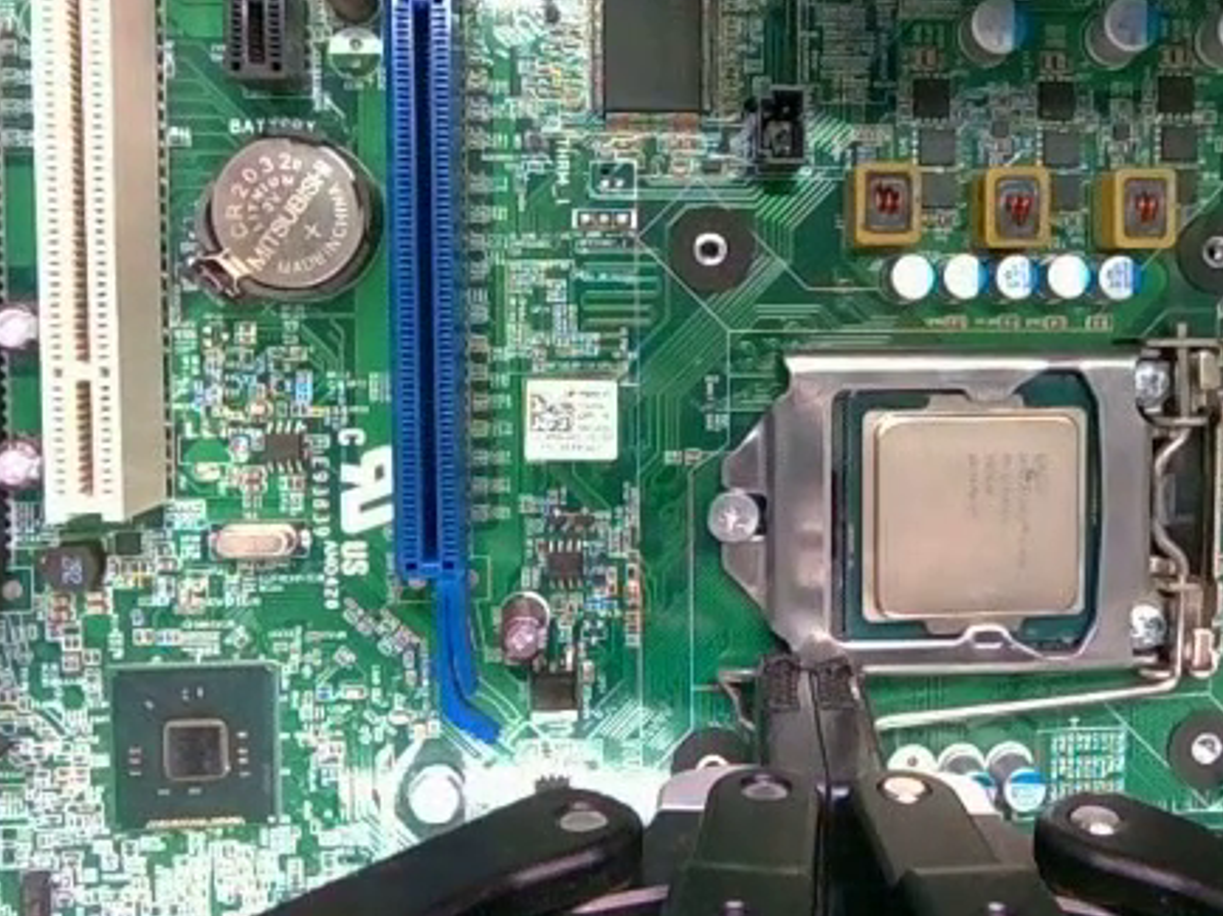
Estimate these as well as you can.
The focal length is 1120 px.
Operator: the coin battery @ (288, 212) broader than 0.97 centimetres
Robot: Yes.
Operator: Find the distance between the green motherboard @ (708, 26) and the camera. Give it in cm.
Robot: Maybe 15.6 centimetres.
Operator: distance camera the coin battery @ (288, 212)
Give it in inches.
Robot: Looks like 5.8 inches.
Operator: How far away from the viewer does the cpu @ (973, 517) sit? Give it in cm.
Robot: Depth: 15.8 centimetres.
